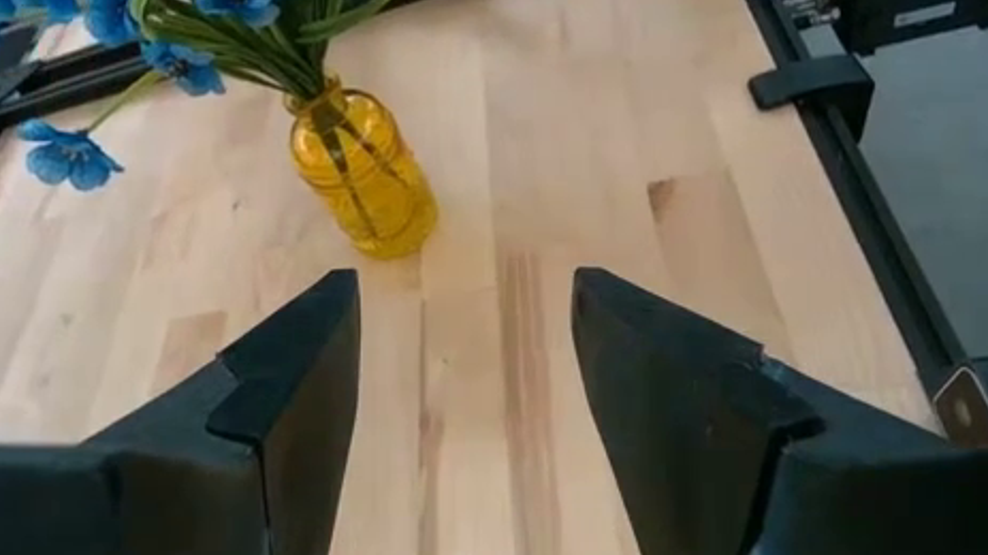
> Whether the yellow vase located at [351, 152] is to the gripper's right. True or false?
false
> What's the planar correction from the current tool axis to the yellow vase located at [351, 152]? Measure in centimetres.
4.0 centimetres left; 5.6 centimetres down
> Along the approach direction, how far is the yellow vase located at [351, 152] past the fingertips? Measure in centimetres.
about 27.1 centimetres
